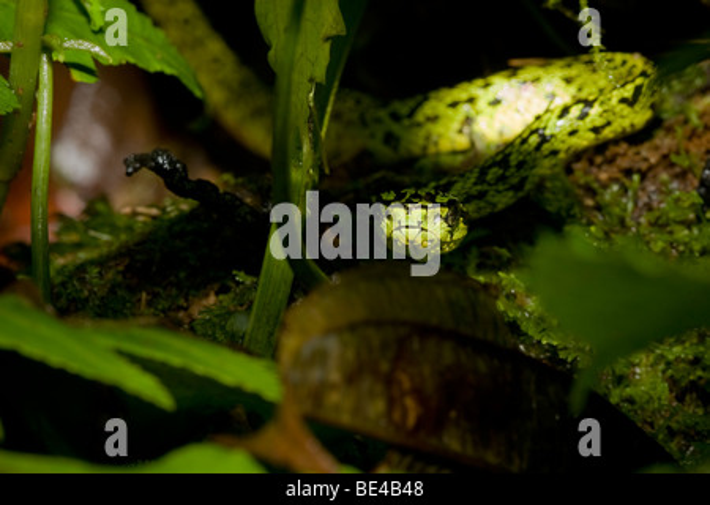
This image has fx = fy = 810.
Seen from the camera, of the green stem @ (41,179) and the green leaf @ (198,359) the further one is the green stem.
